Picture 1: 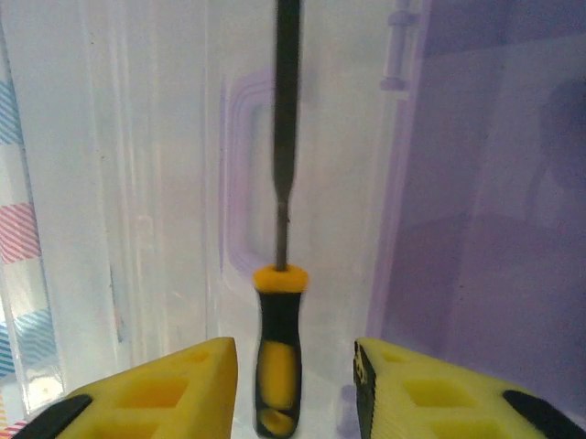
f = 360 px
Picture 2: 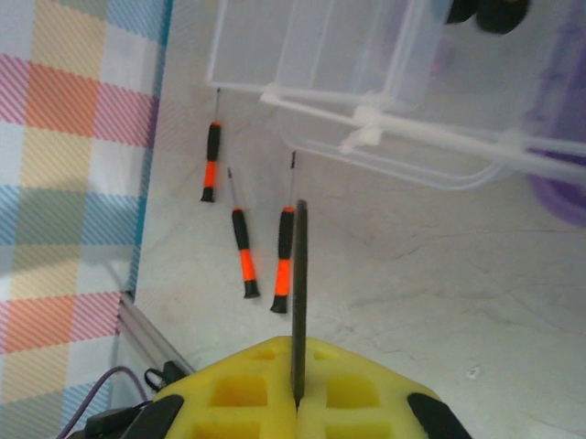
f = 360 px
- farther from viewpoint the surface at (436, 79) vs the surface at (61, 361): The surface at (61, 361)
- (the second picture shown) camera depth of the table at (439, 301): 22.7 cm
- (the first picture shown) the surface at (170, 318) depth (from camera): 32.8 cm
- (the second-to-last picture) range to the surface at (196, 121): 25.1 cm
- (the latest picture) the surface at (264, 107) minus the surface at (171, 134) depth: -15.8 cm
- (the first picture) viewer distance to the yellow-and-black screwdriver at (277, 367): 11.8 cm
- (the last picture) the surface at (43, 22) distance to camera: 49.3 cm
